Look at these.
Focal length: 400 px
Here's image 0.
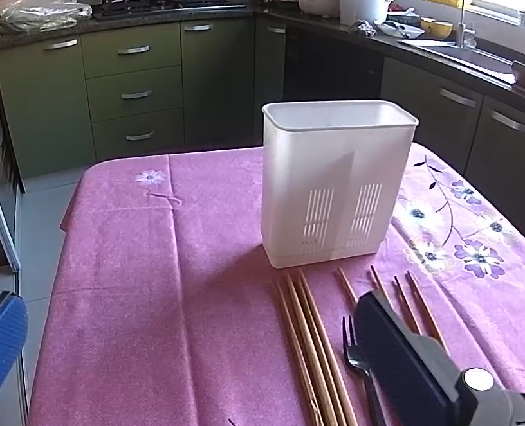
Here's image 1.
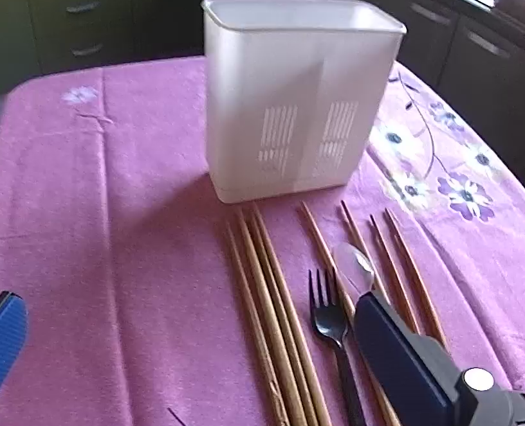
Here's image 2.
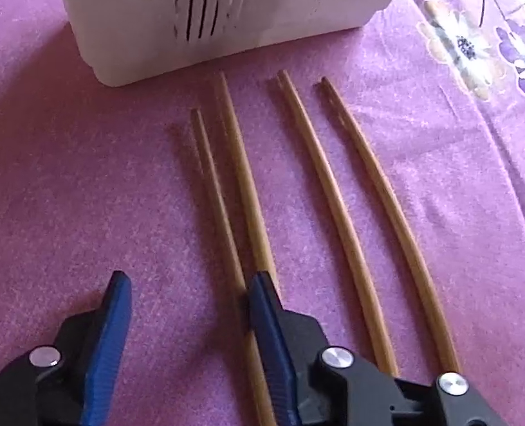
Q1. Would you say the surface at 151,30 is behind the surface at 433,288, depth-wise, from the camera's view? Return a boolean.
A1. false

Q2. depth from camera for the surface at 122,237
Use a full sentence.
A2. Seen from the camera, the surface at 122,237 lies at a depth of 12.8 cm.

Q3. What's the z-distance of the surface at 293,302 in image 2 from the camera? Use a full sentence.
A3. The surface at 293,302 in image 2 lies at roughly 13.8 cm from the camera.

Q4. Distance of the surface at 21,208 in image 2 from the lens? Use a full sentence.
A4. The surface at 21,208 in image 2 is at a depth of 12.1 cm.

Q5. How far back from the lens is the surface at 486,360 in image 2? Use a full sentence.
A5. From where the picture was taken, the surface at 486,360 in image 2 is about 15.4 cm away.

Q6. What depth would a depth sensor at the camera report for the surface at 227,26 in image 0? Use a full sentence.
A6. In camera coordinates, the surface at 227,26 in image 0 has a depth of 178.4 cm.

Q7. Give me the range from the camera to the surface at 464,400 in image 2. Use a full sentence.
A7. The depth of the surface at 464,400 in image 2 is 6.9 cm.

